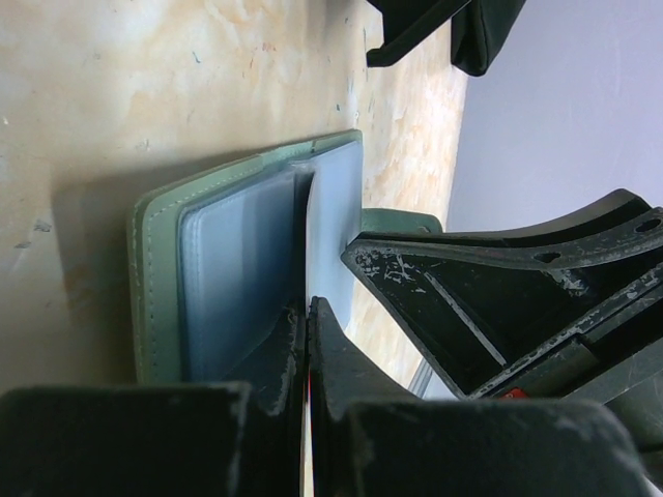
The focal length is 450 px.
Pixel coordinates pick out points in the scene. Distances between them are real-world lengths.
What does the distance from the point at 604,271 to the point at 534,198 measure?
0.475m

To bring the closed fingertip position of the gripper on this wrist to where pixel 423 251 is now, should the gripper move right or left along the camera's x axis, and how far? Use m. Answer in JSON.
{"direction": "right", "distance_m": 0.046}

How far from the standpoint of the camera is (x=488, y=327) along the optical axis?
184 millimetres

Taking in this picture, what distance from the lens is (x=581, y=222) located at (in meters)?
0.188

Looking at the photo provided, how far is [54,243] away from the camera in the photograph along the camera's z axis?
0.268 feet

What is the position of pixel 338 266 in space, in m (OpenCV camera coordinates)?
(0.003, 0.008, 0.206)

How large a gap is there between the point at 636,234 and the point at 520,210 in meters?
0.480

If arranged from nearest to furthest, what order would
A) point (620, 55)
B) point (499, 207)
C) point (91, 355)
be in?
point (91, 355), point (620, 55), point (499, 207)

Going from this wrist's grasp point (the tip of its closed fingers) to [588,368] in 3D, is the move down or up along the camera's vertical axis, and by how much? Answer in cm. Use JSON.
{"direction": "down", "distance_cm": 2.4}

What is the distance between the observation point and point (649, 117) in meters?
0.533

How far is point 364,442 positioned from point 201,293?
83 mm

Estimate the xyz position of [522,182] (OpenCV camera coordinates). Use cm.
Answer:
(25.1, -8.7, 60.2)

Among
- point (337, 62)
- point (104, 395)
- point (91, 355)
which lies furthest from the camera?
point (337, 62)

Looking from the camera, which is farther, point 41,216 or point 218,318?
point 218,318

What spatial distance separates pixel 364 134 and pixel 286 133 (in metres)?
0.084

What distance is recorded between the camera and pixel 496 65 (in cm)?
57.5

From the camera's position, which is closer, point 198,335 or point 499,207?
point 198,335

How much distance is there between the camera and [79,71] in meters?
0.080

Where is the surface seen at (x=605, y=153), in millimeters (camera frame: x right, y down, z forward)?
(333, -116, 559)

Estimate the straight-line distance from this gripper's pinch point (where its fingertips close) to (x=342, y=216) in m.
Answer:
0.067

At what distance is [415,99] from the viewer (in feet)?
1.063

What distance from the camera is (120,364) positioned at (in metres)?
0.103

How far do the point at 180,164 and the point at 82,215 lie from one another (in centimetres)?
3.0

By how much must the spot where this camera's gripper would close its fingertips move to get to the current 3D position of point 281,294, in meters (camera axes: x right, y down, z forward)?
(-0.010, -0.003, 0.009)

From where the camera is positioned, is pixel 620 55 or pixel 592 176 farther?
pixel 592 176

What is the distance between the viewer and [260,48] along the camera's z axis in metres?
0.133

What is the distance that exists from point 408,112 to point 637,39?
0.386 m
